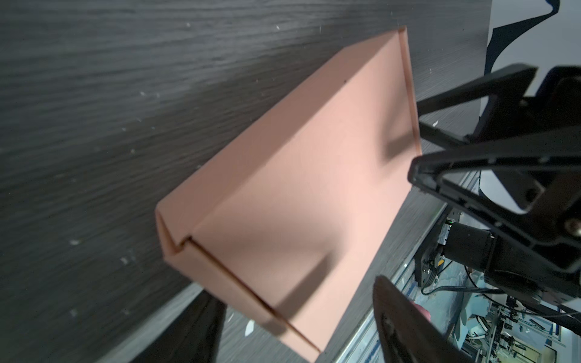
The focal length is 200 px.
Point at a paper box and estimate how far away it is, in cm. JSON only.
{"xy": [273, 226], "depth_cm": 7.8}
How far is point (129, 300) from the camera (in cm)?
8.6
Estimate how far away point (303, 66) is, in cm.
12.6
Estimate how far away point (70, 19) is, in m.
0.065
